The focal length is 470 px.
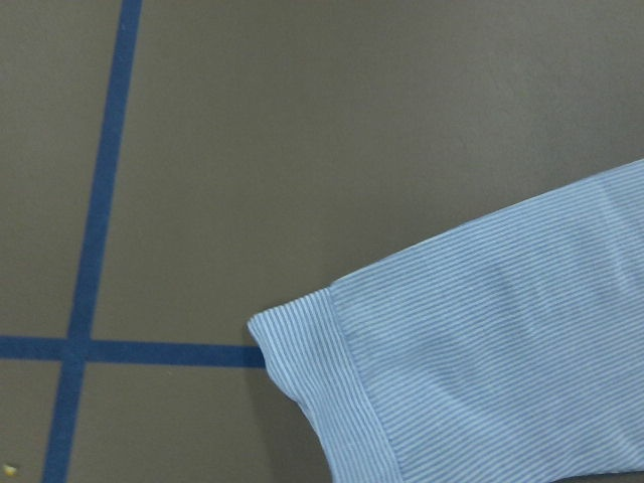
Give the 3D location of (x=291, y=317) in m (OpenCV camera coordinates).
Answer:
(-0.014, 0.034, 0.217)

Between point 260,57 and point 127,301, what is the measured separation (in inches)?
5.59

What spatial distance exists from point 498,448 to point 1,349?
0.229 m

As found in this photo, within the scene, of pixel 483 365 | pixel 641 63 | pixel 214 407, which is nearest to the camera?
pixel 214 407

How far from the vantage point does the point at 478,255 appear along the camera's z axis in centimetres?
24.4

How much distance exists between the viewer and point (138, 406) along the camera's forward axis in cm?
20.5

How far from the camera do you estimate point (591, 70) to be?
281 millimetres

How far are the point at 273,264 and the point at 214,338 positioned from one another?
4.4cm

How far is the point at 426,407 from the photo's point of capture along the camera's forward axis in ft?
0.718

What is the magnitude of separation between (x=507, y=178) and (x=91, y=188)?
8.46 inches

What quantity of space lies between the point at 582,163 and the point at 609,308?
0.083 m

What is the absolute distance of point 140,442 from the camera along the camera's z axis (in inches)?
7.98

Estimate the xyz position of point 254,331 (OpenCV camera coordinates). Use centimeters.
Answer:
(-3.2, 4.0, 21.6)

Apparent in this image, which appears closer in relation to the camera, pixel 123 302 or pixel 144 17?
pixel 123 302

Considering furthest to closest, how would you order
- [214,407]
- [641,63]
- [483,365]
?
[641,63] > [483,365] > [214,407]

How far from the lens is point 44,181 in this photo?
21.9 centimetres

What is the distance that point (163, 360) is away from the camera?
0.692 ft

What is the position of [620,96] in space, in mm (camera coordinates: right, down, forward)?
(180, -90, 281)

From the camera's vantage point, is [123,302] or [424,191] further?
[424,191]

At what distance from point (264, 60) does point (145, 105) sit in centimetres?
6.6

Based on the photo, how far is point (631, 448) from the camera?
234 millimetres

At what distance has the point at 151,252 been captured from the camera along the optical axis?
8.66 inches
